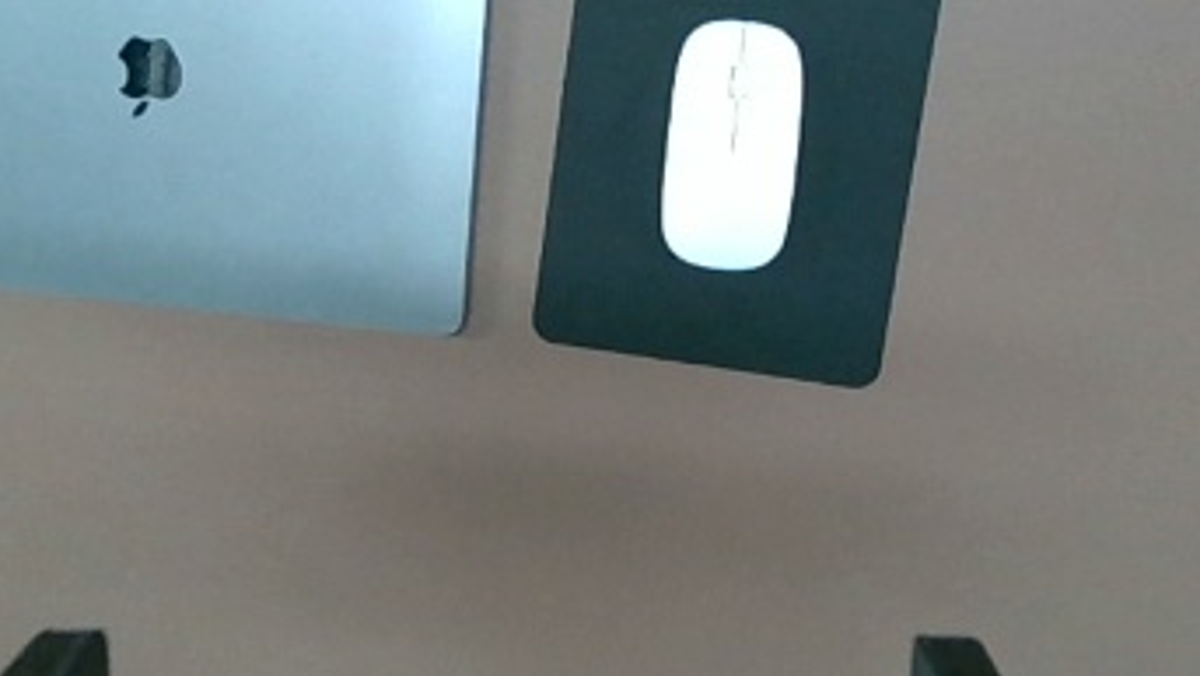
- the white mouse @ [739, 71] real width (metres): 0.057
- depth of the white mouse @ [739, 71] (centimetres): 61.7
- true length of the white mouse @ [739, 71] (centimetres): 11.3
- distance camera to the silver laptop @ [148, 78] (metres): 0.627
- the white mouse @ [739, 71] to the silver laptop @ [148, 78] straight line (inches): 10.7
